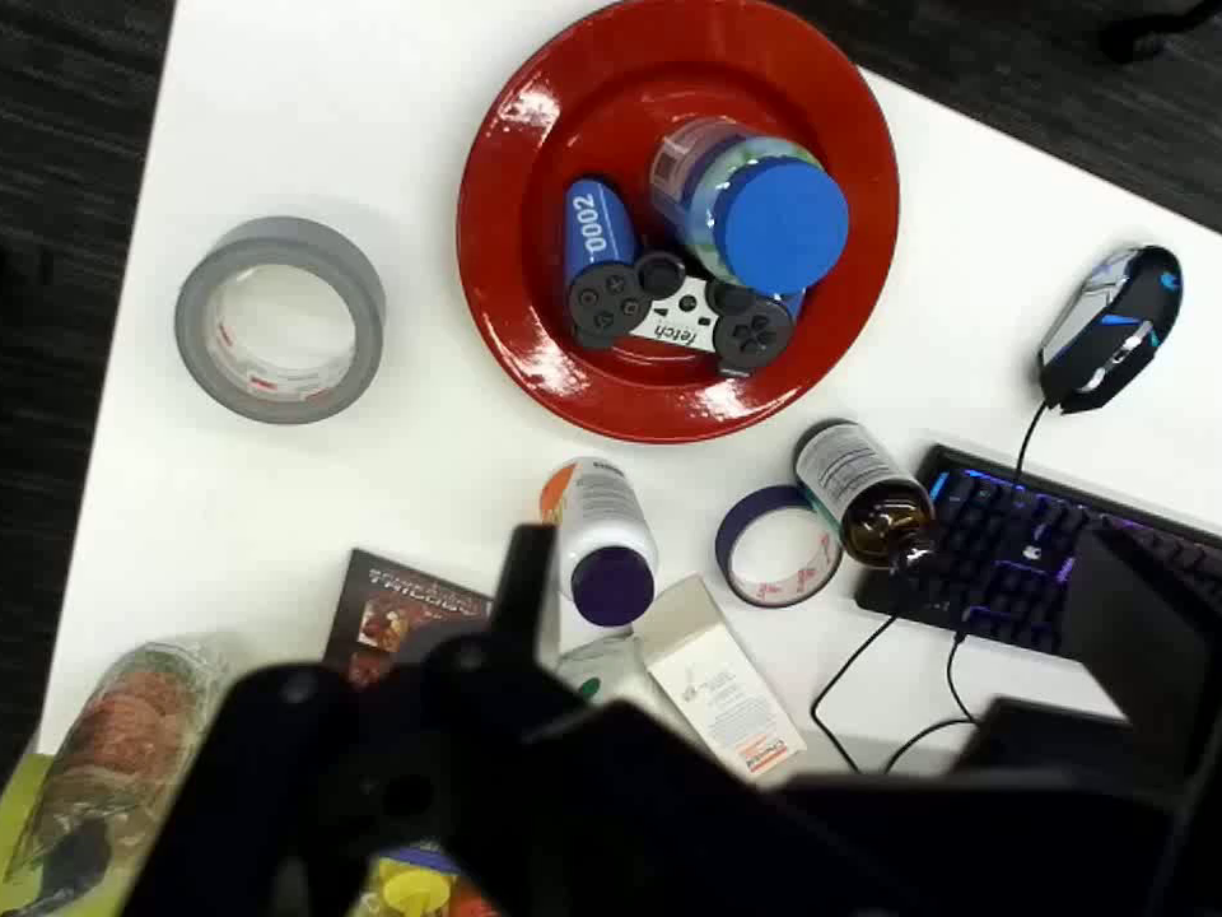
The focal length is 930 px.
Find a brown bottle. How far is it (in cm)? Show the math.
Location: (854, 476)
Edge pixels: (833, 525), (894, 463)
Apparent size = sqrt((894 - 833)^2 + (525 - 463)^2) = 87 px
Real size: about 5.2 cm
Distance = focal length * real size / apparent size = 930 * 5.2 / 87 = 55.6 cm
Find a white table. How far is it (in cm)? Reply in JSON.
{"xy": [402, 77], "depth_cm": 48.5}
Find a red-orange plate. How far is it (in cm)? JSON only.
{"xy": [517, 293], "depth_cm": 52.6}
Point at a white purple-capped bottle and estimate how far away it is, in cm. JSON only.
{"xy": [602, 522], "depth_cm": 53.3}
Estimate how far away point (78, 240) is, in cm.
117.5
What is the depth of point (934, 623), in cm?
70.0
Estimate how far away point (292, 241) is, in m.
0.477
